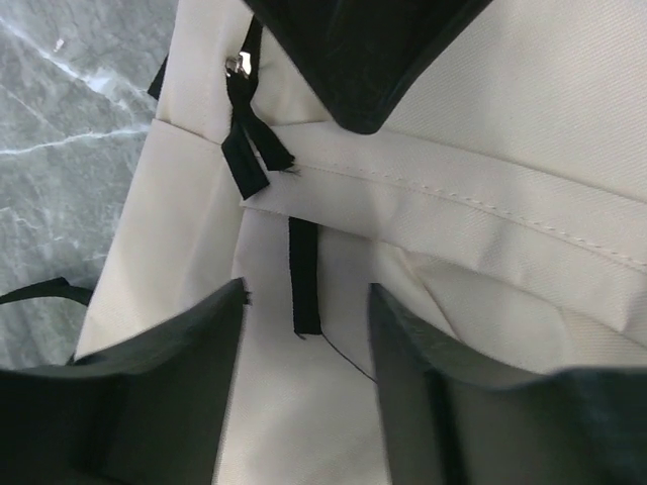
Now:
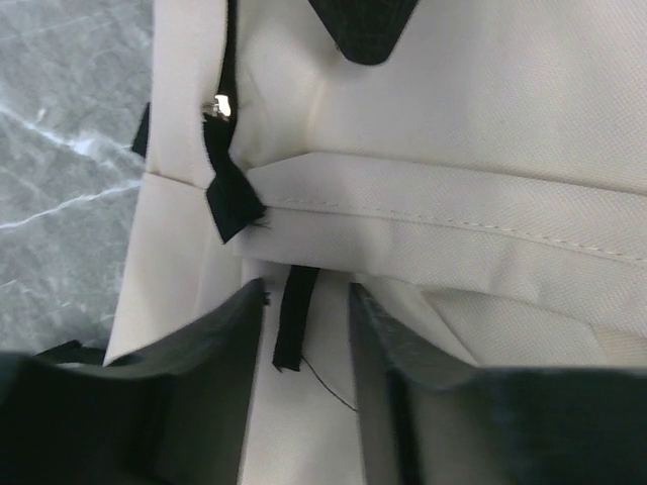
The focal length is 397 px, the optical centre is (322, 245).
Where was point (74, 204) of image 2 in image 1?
[81, 140]
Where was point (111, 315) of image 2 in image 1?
[104, 255]
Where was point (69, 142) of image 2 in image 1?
[84, 78]
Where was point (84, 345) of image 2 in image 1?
[71, 283]
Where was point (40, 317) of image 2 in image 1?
[30, 248]
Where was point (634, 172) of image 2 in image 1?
[621, 177]
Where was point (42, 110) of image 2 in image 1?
[61, 41]
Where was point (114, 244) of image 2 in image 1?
[117, 185]
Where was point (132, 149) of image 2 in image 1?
[149, 93]
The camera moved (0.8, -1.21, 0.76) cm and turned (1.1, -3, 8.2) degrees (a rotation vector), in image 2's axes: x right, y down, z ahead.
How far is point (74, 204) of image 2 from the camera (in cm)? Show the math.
In image 1: (81, 140)
Lens distortion: small
Corrected for the turn = (81, 140) rotated by (-1.1, 3, -8.2) degrees = (98, 184)
Shift in x = 98 - 74 = 24 px
Pixels from centre = 98 - 322 = -224 px
Depth = (focal length * move right - pixels from centre * move ahead) / shift = (397 * 0.8 - (-224) * 0.76) / 24 = (317.6 - (-170.24)) / 24 = 487.84 / 24 = 20.3 cm
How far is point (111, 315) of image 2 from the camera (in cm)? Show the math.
In image 1: (104, 255)
Lens distortion: small
Corrected for the turn = (104, 255) rotated by (-1.1, 3, -8.2) degrees = (134, 291)
Shift in y = 291 - 315 = -24 px
Pixels from centre = 291 - 245 = 46 px
Depth = (focal length * move down - pixels from centre * move ahead) / shift = (397 * (-1.21) - 46 * 0.76) / (-24) = (-480.37 - 34.96) / (-24) = -515.33 / (-24) = 21.5 cm
